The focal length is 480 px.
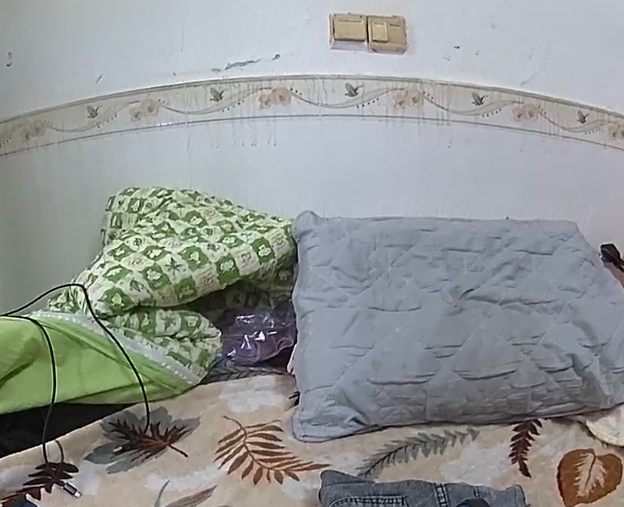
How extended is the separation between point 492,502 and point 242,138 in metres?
0.89

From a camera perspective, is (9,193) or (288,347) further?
(9,193)

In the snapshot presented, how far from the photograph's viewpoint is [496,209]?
3.666 feet

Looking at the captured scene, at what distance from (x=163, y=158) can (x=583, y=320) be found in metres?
0.93

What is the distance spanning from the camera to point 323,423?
2.193 feet

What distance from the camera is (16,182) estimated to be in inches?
41.95

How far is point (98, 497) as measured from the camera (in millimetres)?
490

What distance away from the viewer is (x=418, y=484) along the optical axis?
47.4cm

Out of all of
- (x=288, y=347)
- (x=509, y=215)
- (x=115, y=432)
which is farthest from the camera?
(x=509, y=215)

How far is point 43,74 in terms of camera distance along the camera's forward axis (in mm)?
1021

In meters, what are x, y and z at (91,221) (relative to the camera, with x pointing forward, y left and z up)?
(1.094, 0.533, 0.098)

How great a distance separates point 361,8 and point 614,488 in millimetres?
1064

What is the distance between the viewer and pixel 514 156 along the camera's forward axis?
3.600 ft

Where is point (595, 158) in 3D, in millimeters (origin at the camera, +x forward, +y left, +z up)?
(1099, -747, 290)

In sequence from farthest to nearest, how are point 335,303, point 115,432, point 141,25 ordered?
point 141,25
point 335,303
point 115,432

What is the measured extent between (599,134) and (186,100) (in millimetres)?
1036

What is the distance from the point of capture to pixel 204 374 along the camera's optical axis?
2.450ft

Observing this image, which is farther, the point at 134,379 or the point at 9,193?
the point at 9,193

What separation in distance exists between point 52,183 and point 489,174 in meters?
1.06

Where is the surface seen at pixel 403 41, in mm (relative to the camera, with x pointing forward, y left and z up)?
(1047, -225, 508)

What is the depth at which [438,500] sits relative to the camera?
449 mm

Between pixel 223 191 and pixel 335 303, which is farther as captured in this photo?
pixel 223 191

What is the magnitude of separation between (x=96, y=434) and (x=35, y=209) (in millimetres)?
745
